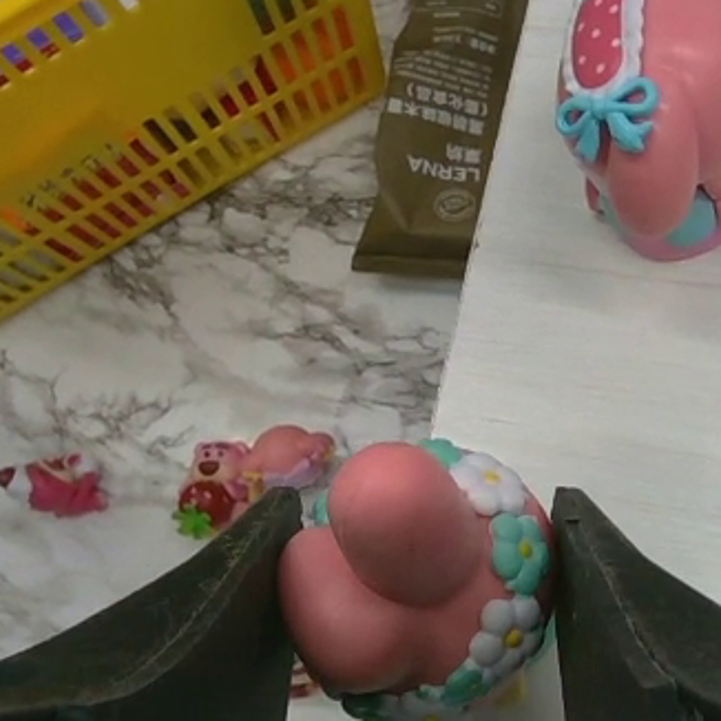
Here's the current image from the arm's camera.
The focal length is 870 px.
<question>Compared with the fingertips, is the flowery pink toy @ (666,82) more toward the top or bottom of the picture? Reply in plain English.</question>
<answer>The flowery pink toy @ (666,82) is closer to the top edge than the fingertips.</answer>
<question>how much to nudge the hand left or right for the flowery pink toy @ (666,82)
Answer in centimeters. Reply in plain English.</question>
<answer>Seen from the wrist camera, the flowery pink toy @ (666,82) is offset from the fingertips by 4.0cm to the right.</answer>
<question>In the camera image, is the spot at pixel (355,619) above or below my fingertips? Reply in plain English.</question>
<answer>In the camera image, the spot at pixel (355,619) is below the fingertips.</answer>
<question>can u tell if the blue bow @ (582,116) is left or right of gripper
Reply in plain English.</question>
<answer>Measured against the claw, the blue bow @ (582,116) lies right.</answer>
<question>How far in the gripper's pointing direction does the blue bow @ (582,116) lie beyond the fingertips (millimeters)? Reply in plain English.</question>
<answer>The forward distance from the fingertips along the gripper's pointing direction to the blue bow @ (582,116) is 49mm.</answer>
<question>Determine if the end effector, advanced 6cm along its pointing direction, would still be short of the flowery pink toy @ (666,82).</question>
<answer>no</answer>
